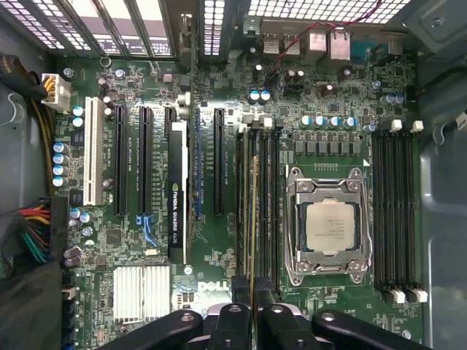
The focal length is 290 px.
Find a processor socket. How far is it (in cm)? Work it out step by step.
Position in the image: (326, 229)
Endpoints: (326, 179), (328, 273)
Size in the image = √((328 - 326)² + (273 - 179)²) = 94 px
True size ≈ 8.2 cm
Depth = focal length · true size / size in the image = 290 · 8.2 / 94 = 25.3 cm
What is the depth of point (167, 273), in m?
0.236
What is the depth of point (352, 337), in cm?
9.8
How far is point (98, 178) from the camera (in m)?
0.229
